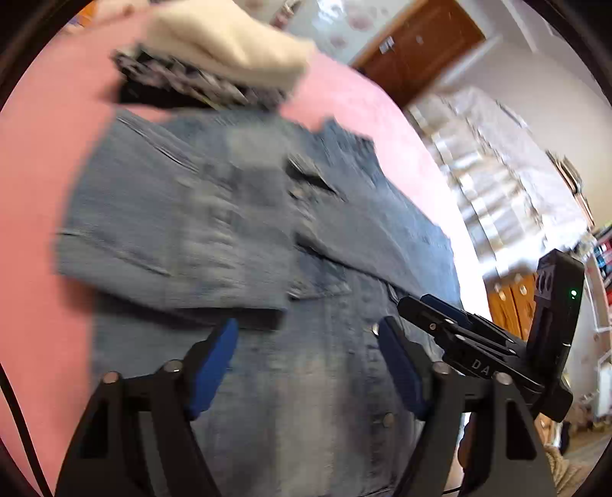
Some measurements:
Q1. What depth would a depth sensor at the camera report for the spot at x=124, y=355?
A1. 12.1 centimetres

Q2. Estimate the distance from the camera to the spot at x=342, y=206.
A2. 32.1 centimetres

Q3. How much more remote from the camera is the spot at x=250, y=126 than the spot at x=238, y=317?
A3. 9.8 centimetres

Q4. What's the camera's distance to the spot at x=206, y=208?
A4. 20.2 centimetres

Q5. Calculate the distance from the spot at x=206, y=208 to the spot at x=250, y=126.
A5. 16.0 centimetres

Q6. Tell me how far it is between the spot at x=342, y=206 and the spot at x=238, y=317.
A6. 21.3 centimetres

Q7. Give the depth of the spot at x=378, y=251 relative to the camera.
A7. 32.5 centimetres

